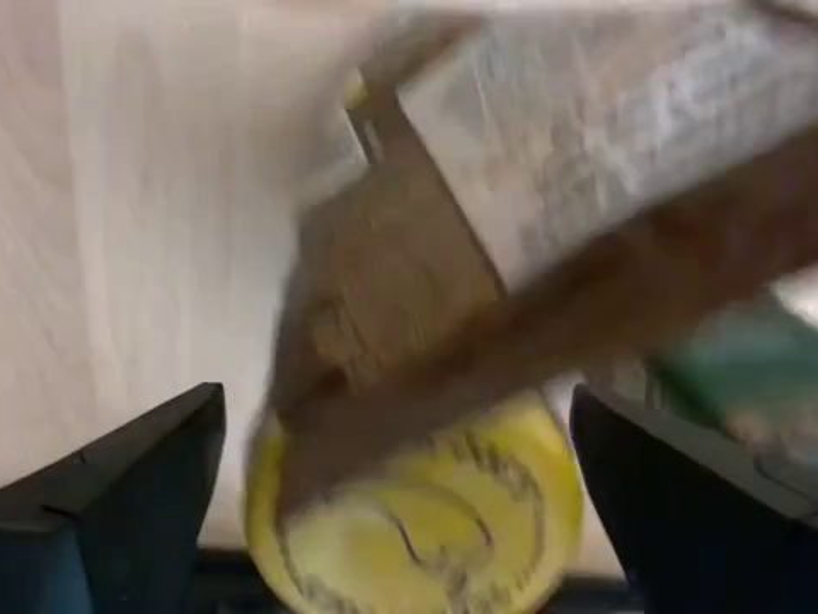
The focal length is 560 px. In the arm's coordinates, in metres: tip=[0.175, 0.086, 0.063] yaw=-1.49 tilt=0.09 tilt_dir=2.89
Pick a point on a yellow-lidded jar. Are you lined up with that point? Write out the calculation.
Yellow-lidded jar: pixel (413, 514)
Going straight down, the gripper lands at: (401, 403)
Gap right in the picture ~ 0.000 m
Gap up in the picture ~ 0.007 m, after correcting for the viewing angle (in raw pixels, the point is below the landing spot)
Picture right, in the arm's axes = (cos(yaw), sin(yaw)) = (cos(-1.49), sin(-1.49)) = (0.081, -0.997)
Picture up, in the arm's axes = (-sin(yaw), cos(yaw)) = (0.997, 0.081)
Move = gap right * picture right + gap up * picture up = 0.000 * (0.081, -0.997) + 0.007 * (0.997, 0.081) = (0.007, 0.001) m
New position = tip + move = (0.175, 0.086) + (0.007, 0.001) = (0.182, 0.087) m
Length of the move = sqrt(0.007**2 + 0.001**2) = 0.007 m
Lined up (within 0.02 m)? 0.007 < 0.02, so yes
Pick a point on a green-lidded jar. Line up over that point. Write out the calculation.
Green-lidded jar: pixel (788, 393)
Going straight down, the gripper lands at: (401, 403)
Gap right in the picture ~ 0.080 m
Gap up in the picture ~ 0.001 m
Picture right, in the arm's axes = (cos(yaw), sin(yaw)) = (cos(-1.49), sin(-1.49)) = (0.081, -0.997)
Picture up, in the arm's axes = (-sin(yaw), cos(yaw)) = (0.997, 0.081)
Move = gap right * picture right + gap up * picture up = 0.080 * (0.081, -0.997) + 0.001 * (0.997, 0.081) = (0.007, -0.080) m
New position = tip + move = (0.175, 0.086) + (0.007, -0.080) = (0.182, 0.006) m
Length of the move = sqrt(0.007**2 + (-0.080)**2) = 0.080 m
Lined up before moving (within 0.02 m)? 0.080 >= 0.02, so no
